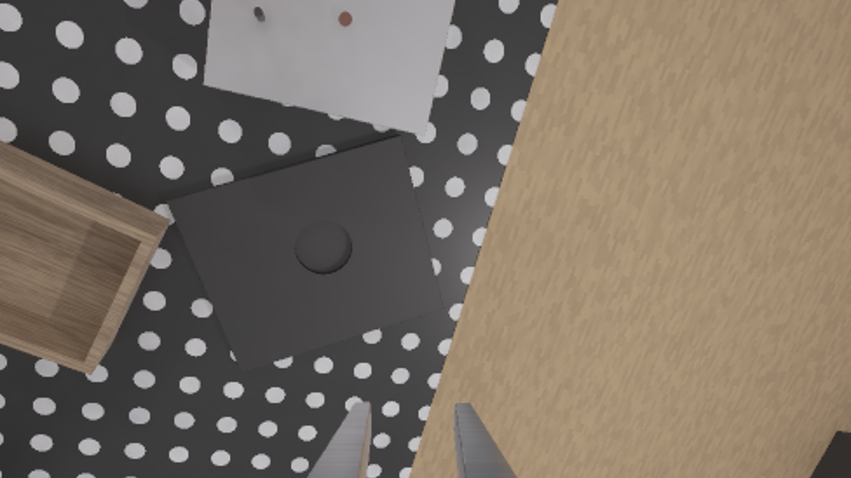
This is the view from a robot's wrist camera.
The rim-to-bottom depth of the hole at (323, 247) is 0.007 metres.
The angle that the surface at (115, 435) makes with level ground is 0 degrees.
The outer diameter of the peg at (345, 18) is 0.009 metres.
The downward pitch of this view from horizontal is 70 degrees.
